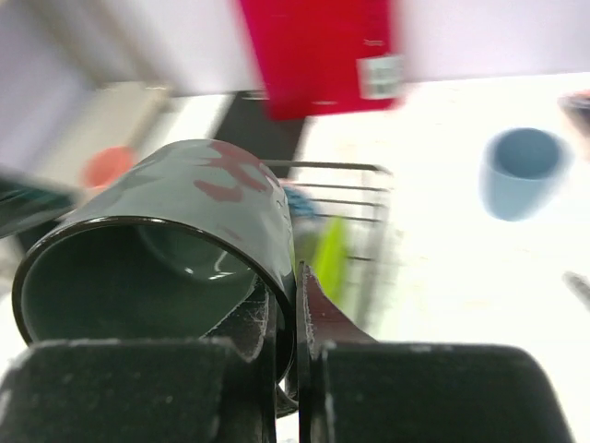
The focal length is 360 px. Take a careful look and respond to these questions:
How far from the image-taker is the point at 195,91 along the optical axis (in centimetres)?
82.8

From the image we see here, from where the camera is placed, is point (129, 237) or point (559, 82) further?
point (559, 82)

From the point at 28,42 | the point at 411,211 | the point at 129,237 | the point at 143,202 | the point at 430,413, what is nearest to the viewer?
the point at 430,413

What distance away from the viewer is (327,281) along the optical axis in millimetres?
355

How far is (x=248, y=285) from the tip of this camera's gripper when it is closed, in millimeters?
37

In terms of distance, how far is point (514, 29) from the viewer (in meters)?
0.533

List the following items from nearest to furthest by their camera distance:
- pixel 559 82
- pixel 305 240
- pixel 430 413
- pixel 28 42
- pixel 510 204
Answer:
1. pixel 430 413
2. pixel 305 240
3. pixel 510 204
4. pixel 559 82
5. pixel 28 42

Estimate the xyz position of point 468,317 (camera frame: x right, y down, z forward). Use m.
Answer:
(0.205, 0.112, 0.419)

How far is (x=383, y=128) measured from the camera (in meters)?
0.610

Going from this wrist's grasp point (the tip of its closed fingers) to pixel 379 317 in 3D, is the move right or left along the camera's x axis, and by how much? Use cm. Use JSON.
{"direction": "right", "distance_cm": 10.9}

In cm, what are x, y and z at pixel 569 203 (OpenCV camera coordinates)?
(35.2, -2.4, 45.5)

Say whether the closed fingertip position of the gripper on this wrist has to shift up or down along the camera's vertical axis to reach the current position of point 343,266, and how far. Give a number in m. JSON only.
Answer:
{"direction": "down", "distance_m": 0.026}

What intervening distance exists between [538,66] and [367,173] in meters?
0.324

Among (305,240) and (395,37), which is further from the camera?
(395,37)

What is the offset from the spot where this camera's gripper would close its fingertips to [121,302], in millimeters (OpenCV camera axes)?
(-72, 13, 4)

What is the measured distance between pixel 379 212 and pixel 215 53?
0.470 m

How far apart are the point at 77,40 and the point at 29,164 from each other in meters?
0.285

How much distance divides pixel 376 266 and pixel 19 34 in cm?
81.2

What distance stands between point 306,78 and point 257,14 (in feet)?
0.416

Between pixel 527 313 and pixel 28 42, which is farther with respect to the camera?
pixel 28 42

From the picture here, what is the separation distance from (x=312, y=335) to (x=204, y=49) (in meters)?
0.761

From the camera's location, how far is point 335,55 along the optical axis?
22.93 inches

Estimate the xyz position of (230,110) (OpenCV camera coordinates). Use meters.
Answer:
(-0.133, -0.236, 0.757)

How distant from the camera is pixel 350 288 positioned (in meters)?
0.479

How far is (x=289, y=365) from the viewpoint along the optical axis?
116 millimetres

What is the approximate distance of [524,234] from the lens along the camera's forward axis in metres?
0.451

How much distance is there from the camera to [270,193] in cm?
14.9
